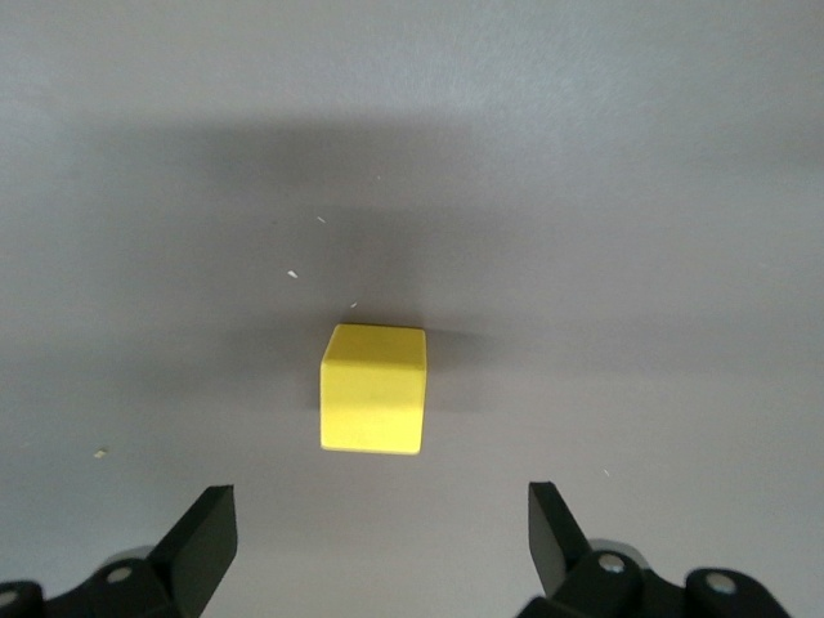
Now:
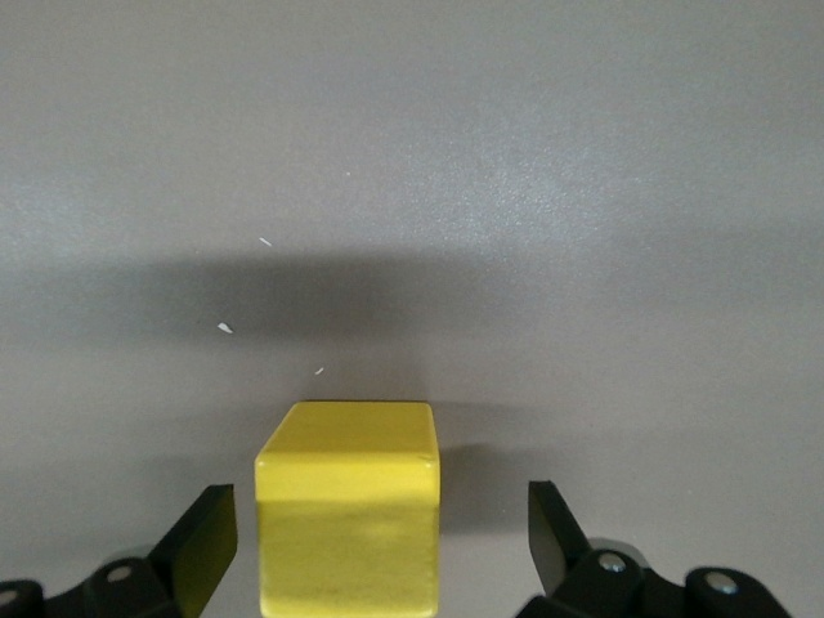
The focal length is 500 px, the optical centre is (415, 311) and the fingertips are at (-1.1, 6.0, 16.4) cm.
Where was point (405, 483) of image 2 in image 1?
[406, 381]
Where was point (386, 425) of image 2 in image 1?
[397, 344]
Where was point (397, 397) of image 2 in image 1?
[403, 323]
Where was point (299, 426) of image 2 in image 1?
[342, 342]
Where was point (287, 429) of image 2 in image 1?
[335, 344]
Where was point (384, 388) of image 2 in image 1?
[395, 317]
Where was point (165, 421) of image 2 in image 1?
[252, 330]
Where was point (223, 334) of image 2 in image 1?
[290, 278]
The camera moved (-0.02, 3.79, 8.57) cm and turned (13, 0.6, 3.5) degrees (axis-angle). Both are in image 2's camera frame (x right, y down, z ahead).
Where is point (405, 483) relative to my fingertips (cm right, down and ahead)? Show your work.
Same point in image 1: (406, 381)
Lens distortion: small
Corrected for the turn = (406, 381) rotated by (-13, -0.6, -3.5) degrees = (408, 503)
Disparity in y = 503 - 483 = 20 px
Pixels from centre = 503 - 311 = 192 px
Depth = (focal length × move down - pixels from centre × move ahead) / disparity = (500 × 3.79 - 192 × 8.57) / 20 = (1895 - 1645.44) / 20 = 249.56 / 20 = 12.5 cm
Right of the camera = (x - centre x) × depth / focal length = (405 - 415) × 12.5 / 500 = -0.2 cm
Down from the camera = (y - centre y) × depth / focal length = (483 - 311) × 12.5 / 500 = 4.3 cm
From the fingertips = (right, down, depth) - fingertips = (-0.2, 4.3, 12.5) - (-1.1, 6.0, 16.4) = (0.9, -1.7, -3.9) cm
If I closed now, would that point be between the fingertips? no
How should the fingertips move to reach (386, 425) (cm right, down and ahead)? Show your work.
Same point in image 1: (397, 344)
Lens distortion: small
Corrected for the turn = (397, 344) rotated by (-13, -0.6, -3.5) degrees = (397, 463)
Disparity in y = 463 - 425 = 38 px
Pixels from centre = 463 - 311 = 152 px
Depth = (focal length × move down - pixels from centre × move ahead) / disparity = (500 × 3.79 - 152 × 8.57) / 38 = (1895 - 1302.64) / 38 = 592.36 / 38 = 15.6 cm
Right of the camera = (x - centre x) × depth / focal length = (386 - 415) × 15.6 / 500 = -0.9 cm
Down from the camera = (y - centre y) × depth / focal length = (425 - 311) × 15.6 / 500 = 3.6 cm
From the fingertips = (right, down, depth) - fingertips = (-0.9, 3.6, 15.6) - (-1.1, 6.0, 16.4) = (0.2, -2.4, -0.8) cm
If I closed now, would that point be between the fingertips? no
